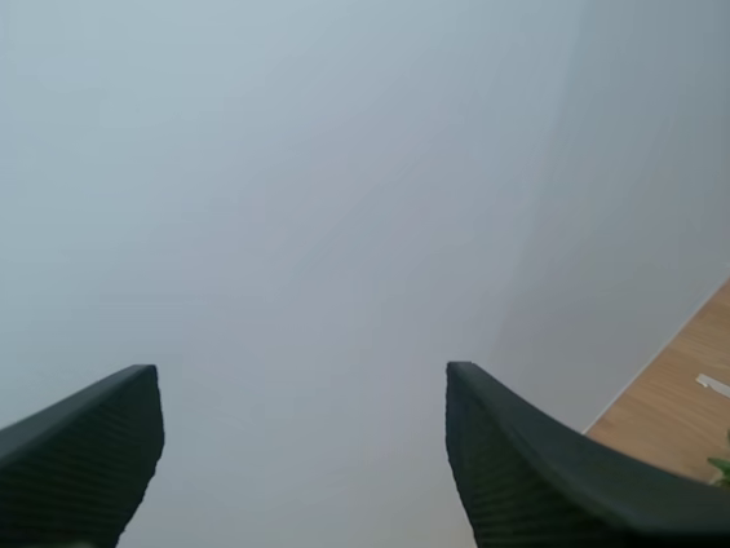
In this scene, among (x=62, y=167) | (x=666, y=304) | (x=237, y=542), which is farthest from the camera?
(x=666, y=304)

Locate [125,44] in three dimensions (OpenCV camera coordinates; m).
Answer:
(-0.172, -0.165, 0.349)

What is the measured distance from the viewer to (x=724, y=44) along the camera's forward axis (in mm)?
550

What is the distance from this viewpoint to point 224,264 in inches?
16.41

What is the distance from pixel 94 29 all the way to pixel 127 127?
0.069 m

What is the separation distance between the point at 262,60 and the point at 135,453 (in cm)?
34.9

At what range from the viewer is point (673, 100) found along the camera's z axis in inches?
21.49

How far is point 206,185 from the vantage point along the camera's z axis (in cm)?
39.4

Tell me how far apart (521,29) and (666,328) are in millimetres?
427

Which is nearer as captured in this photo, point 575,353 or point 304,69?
point 304,69

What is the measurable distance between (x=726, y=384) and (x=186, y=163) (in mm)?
630

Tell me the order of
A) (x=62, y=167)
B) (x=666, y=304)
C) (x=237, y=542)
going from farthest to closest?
1. (x=666, y=304)
2. (x=237, y=542)
3. (x=62, y=167)

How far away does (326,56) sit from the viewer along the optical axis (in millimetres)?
403

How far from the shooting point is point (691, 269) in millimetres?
632

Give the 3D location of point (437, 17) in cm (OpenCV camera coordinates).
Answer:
(6.3, -22.3, 42.6)

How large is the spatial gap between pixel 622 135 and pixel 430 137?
0.231 metres

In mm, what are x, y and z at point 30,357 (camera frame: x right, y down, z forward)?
(-260, 65, 384)

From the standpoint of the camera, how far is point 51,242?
1.203 feet

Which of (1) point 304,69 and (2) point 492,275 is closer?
(1) point 304,69

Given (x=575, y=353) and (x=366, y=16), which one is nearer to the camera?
(x=366, y=16)

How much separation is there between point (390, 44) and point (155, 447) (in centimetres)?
39.1

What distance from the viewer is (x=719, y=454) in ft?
1.801

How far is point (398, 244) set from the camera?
0.474m
